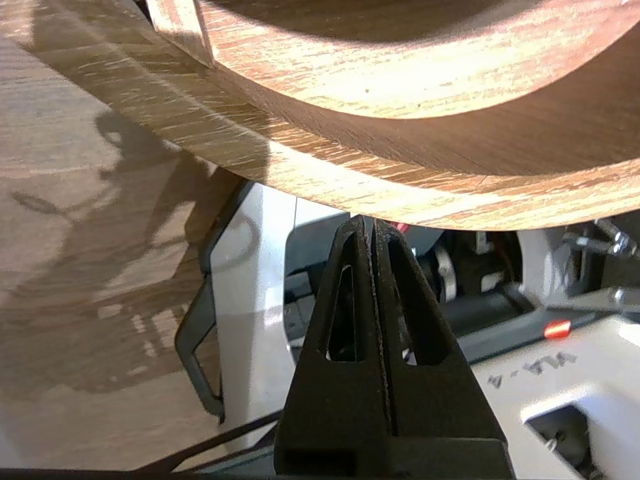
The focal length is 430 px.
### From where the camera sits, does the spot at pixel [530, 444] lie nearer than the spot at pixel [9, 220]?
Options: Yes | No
Yes

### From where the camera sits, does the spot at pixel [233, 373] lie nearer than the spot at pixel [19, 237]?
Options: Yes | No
Yes

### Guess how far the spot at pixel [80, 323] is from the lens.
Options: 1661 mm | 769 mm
769 mm

